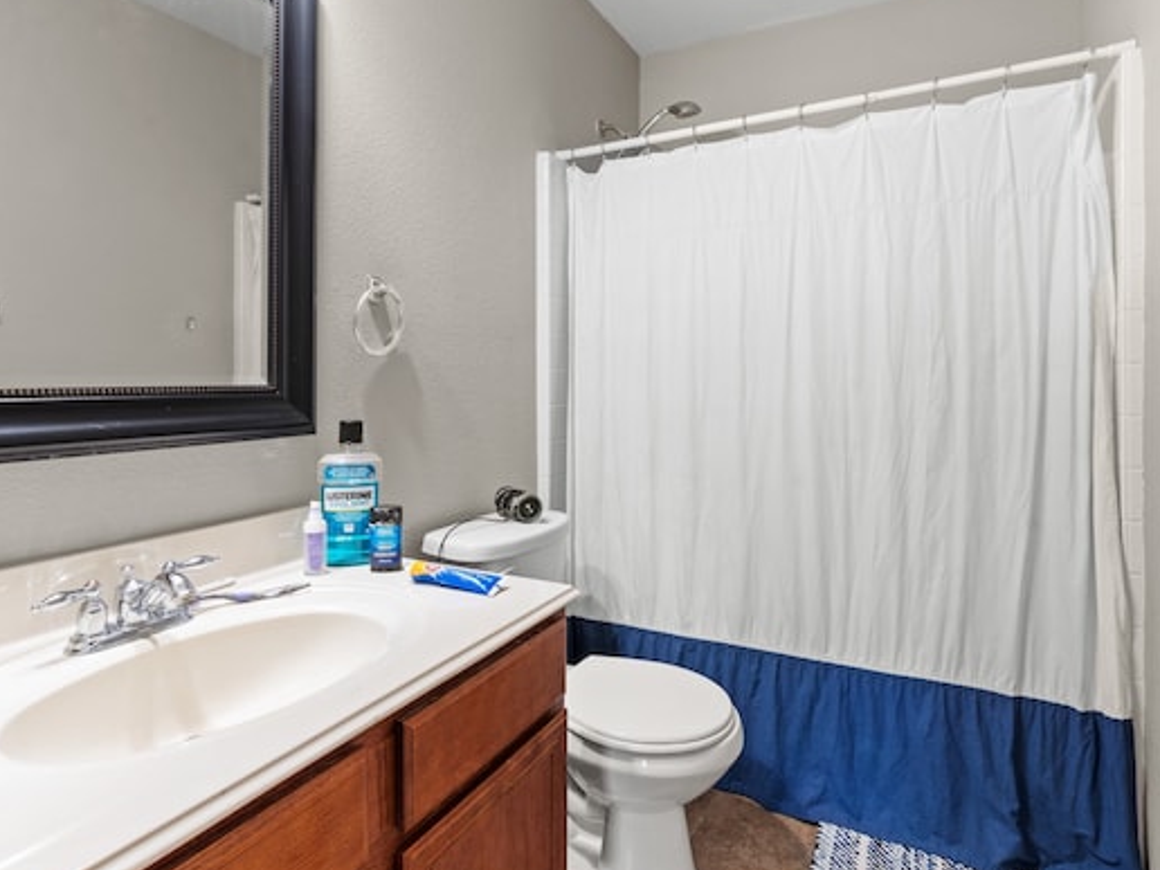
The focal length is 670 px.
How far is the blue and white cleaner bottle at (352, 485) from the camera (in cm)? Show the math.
Opposite edges: (349, 419), (349, 566)
True size ≈ 26.7 cm
Size in the image = 566 − 419 = 147 px
Distance = focal length × true size / size in the image = 670 × 26.7 / 147 = 121.7 cm
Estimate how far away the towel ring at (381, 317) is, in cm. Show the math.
Opposite edges: (378, 277), (378, 357)
True size ≈ 17.0 cm
Size in the image = 357 − 277 = 80 px
Distance = focal length × true size / size in the image = 670 × 17.0 / 80 = 142.4 cm
